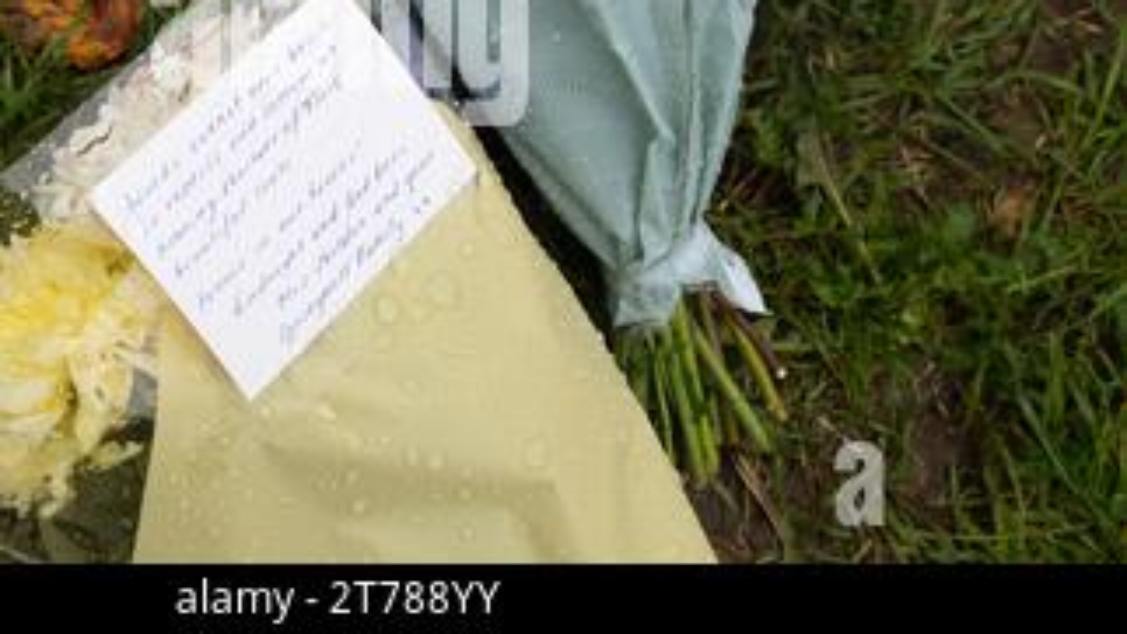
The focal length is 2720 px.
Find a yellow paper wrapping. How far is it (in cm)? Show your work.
Pixel: (418, 422)
Endpoints: (152, 457), (628, 394)
Span in pixels = √((628 - 152)² + (457 - 394)²) = 480 px
True span ≈ 17.8 cm
Distance from the camera = focal length × true span / span in pixels = 2720 × 17.8 / 480 = 100.9 cm
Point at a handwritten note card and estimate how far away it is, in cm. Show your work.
Pixel: (285, 187)
Endpoints: (187, 317), (390, 50)
Span in pixels = √((390 - 187)² + (317 - 50)²) = 335 px
True span ≈ 12.7 cm
Distance from the camera = focal length × true span / span in pixels = 2720 × 12.7 / 335 = 103.1 cm
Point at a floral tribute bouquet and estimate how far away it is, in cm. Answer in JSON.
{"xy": [155, 411], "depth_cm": 99.4}
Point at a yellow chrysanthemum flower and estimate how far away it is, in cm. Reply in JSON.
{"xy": [43, 362], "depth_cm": 98.5}
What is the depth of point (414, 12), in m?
1.107
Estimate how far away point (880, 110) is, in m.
1.246
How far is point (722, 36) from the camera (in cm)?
107.4
